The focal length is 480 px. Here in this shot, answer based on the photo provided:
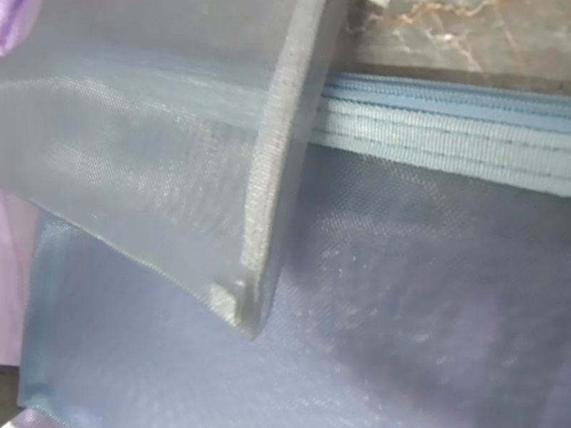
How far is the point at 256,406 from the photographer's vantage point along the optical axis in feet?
0.50

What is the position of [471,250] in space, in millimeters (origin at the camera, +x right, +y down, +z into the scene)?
(41, 8, 100)

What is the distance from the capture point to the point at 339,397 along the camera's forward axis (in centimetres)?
13.2

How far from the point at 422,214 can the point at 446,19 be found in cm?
4.0

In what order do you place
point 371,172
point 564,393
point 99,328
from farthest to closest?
point 99,328 > point 371,172 > point 564,393

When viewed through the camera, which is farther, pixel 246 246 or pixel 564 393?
pixel 246 246

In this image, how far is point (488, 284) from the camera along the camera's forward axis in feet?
0.32

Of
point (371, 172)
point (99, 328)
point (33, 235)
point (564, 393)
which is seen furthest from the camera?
point (33, 235)

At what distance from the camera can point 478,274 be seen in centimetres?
10.0

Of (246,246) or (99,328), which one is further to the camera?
(99,328)

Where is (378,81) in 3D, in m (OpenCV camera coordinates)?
(0.022, -0.029, 0.109)

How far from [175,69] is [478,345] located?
0.10m

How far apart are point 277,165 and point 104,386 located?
130 mm

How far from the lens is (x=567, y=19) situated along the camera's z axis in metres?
0.08

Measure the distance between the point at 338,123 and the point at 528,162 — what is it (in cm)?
4.7

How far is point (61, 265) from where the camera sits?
20.3cm

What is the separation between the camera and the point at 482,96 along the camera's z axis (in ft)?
0.31

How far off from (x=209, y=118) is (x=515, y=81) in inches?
2.97

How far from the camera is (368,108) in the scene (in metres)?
0.11

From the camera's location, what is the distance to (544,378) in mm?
92

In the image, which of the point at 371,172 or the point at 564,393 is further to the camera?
the point at 371,172

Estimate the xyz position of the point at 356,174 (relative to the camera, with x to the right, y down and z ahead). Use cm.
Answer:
(1.8, -0.9, 11.7)

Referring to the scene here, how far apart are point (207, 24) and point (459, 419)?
0.371ft
